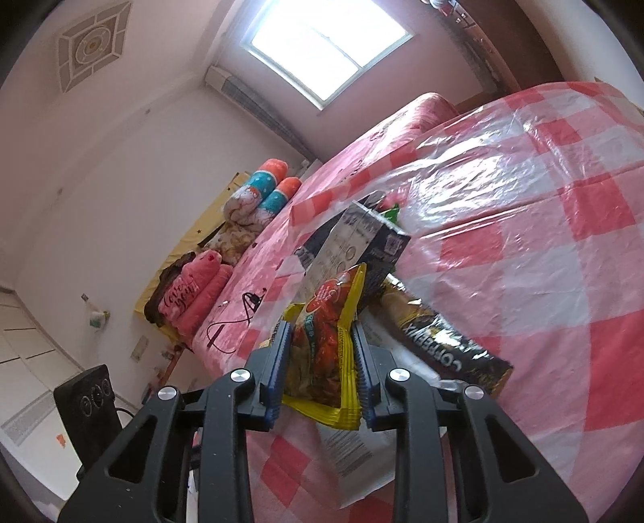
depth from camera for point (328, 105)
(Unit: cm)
Estimated at 237.0 cm.
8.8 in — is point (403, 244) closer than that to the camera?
yep
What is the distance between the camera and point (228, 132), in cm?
Depth: 259.5 cm.
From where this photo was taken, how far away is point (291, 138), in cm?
279.4 cm, roughly.
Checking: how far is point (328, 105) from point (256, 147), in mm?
Best guess: 1031 mm.
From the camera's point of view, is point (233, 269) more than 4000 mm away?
nope
